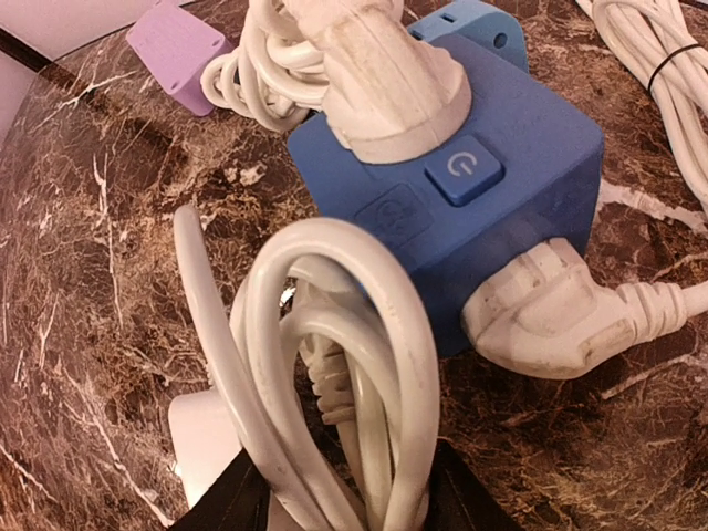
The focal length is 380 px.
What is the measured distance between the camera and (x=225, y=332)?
74 mm

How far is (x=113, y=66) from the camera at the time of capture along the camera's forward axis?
313mm

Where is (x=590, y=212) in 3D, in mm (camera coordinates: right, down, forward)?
(59, -13, 77)

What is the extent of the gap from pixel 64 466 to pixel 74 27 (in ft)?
1.907

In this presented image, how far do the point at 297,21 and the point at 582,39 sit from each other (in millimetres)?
161

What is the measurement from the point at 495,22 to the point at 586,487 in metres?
0.163

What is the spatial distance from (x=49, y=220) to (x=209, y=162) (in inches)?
8.64

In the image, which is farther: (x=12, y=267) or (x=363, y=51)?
(x=12, y=267)

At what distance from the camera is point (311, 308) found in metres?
0.080

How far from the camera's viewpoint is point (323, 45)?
0.067 metres

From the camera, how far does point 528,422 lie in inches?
4.76

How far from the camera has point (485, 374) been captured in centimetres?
13.1

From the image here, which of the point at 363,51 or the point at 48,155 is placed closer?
the point at 363,51

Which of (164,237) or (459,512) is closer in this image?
(459,512)

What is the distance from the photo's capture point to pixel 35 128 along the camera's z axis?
383 mm

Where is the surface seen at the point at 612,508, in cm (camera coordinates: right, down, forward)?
(10.2, 9.2, 9.8)

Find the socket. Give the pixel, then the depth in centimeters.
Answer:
(520, 166), 6.5 centimeters

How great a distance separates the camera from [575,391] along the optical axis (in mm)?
117
